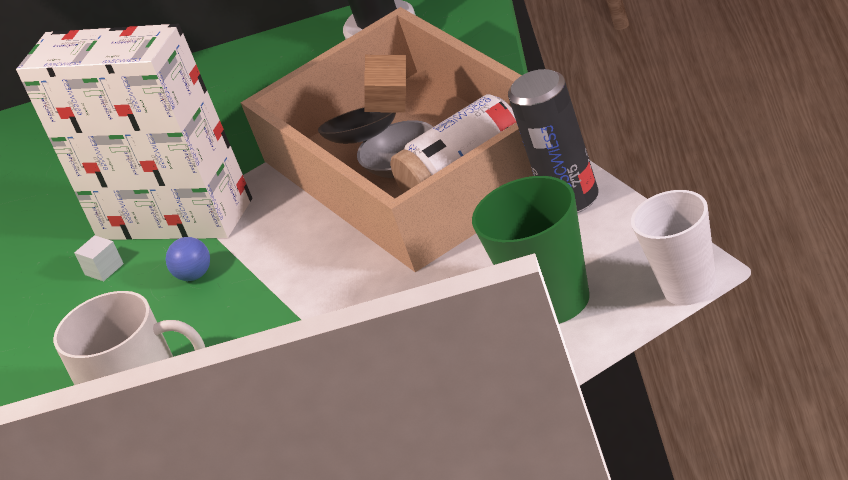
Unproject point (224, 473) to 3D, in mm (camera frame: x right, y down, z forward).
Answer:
(-134, 157, 1490)

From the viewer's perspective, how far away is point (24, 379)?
210.3 cm

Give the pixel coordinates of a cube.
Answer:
[385, 83]

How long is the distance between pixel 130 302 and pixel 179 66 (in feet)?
0.817

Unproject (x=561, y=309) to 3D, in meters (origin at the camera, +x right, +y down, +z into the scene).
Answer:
(0.119, 0.060, 1.921)

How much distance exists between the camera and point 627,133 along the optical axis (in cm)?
379.9

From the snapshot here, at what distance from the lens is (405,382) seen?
4.779ft

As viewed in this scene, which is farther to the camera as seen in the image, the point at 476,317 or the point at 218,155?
the point at 218,155

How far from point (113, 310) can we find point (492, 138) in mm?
382

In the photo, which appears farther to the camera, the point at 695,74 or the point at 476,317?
the point at 695,74

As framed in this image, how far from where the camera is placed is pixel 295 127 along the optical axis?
2277mm

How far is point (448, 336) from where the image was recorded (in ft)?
4.716

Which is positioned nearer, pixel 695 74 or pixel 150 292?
pixel 150 292

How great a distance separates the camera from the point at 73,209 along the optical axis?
7.619 feet

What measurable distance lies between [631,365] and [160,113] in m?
0.920

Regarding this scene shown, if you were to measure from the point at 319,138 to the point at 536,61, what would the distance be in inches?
14.72

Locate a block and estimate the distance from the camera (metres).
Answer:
(99, 258), 2.187 metres

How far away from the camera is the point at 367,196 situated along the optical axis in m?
2.053

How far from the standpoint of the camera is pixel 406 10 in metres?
2.293
